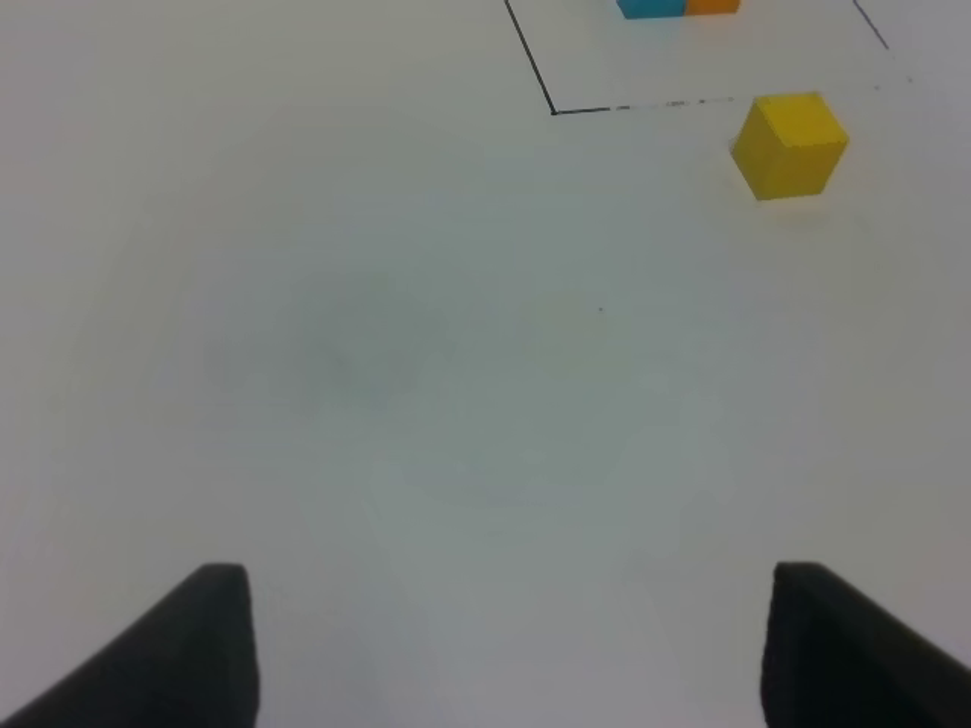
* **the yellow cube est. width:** 5.9 centimetres
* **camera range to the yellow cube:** 46.1 centimetres
